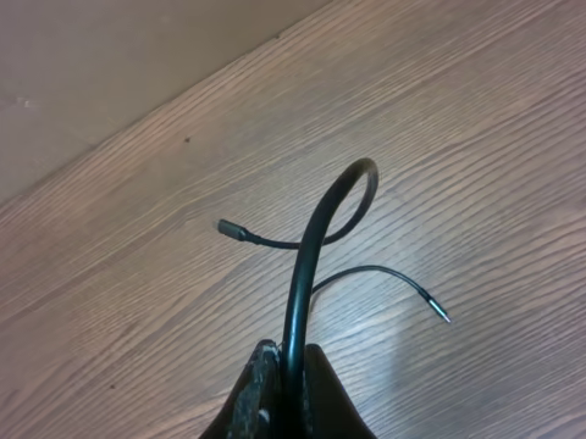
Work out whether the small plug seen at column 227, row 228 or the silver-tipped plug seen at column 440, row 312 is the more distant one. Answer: the small plug
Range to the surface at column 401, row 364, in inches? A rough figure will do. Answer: 16 inches
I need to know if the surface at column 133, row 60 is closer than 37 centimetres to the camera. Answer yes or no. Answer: no
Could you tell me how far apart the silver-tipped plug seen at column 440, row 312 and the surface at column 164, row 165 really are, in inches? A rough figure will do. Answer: 15 inches
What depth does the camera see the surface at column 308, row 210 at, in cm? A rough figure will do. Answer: 47 centimetres
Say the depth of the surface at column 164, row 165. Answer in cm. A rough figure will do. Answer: 53 centimetres
